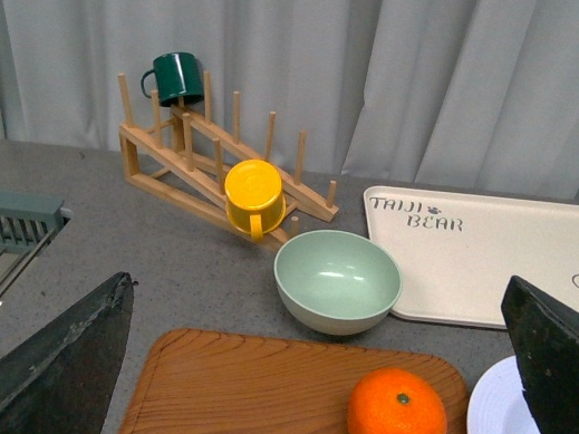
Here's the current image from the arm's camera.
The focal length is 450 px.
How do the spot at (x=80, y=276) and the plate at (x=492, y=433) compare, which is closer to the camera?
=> the plate at (x=492, y=433)
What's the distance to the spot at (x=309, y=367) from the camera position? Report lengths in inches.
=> approximately 16.8 in
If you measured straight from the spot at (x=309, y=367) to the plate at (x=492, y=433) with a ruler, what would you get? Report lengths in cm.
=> approximately 16.2 cm
